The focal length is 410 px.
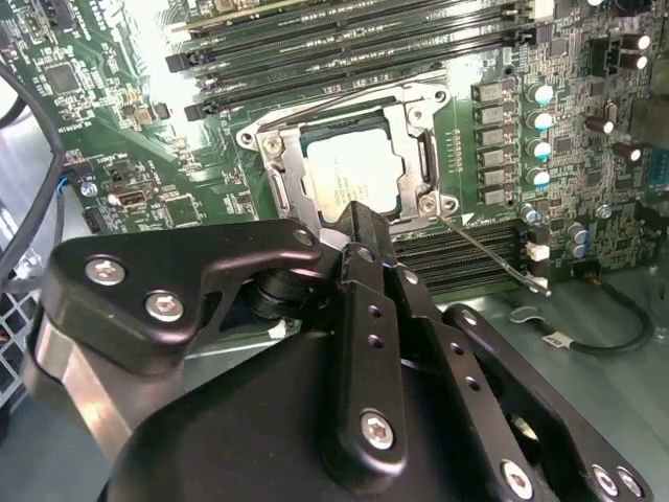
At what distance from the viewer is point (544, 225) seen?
0.22m

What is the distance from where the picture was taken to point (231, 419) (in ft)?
0.20

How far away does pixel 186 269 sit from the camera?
80 mm

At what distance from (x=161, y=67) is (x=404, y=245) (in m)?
0.15

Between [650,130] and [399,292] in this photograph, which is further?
[650,130]

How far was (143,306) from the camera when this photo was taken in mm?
67

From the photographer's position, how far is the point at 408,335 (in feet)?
0.34

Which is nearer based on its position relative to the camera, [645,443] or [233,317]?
[233,317]

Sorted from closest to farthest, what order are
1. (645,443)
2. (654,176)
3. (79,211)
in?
(645,443) < (654,176) < (79,211)

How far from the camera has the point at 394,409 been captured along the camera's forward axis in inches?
2.68

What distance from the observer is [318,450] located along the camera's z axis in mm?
63

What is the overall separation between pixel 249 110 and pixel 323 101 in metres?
0.04

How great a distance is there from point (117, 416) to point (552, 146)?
0.717 feet

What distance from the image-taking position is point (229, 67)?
0.608 feet

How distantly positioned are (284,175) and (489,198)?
0.11 m

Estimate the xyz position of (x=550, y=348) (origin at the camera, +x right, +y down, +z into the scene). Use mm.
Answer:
(111, 51, 209)

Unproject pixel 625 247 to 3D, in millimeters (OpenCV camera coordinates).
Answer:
(168, -1, 235)

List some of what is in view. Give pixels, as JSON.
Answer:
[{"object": "thin wire lever", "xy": [491, 254]}]
